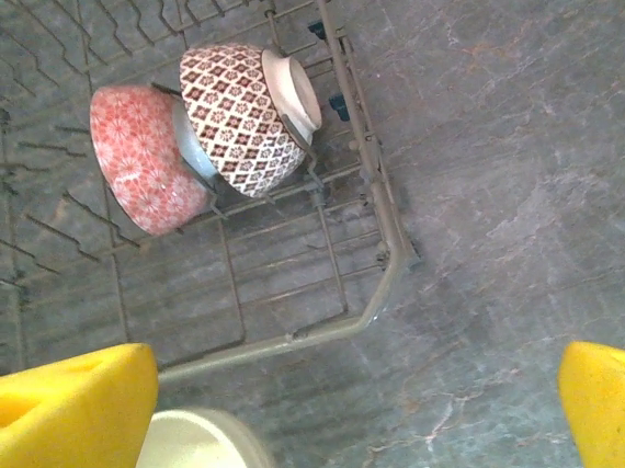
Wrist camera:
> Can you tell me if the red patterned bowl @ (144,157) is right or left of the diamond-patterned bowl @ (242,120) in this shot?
left
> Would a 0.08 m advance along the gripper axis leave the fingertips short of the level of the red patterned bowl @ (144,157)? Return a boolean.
True
